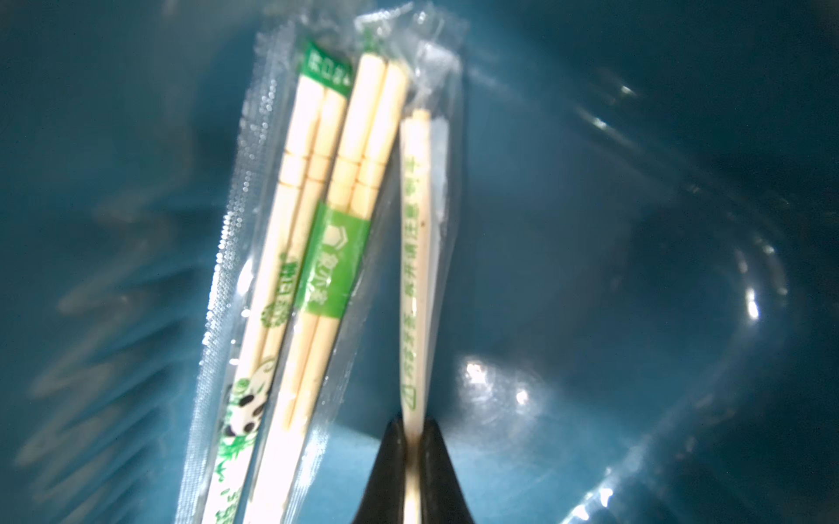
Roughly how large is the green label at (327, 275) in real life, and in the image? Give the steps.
Actual size ≈ 2.6 cm
Edges: (317, 314), (344, 213)
Apparent size = √((344 − 317)² + (314 − 213)²) = 105 px
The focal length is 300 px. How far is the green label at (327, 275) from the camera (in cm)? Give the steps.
Depth = focal length × actual size / apparent size = 300 × 2.6 / 105 = 7.4 cm
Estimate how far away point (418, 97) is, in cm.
6.2
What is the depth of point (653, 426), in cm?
8.3
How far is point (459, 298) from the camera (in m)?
0.076
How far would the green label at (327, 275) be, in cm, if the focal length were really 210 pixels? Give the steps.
Depth = focal length × actual size / apparent size = 210 × 2.6 / 105 = 5.2 cm
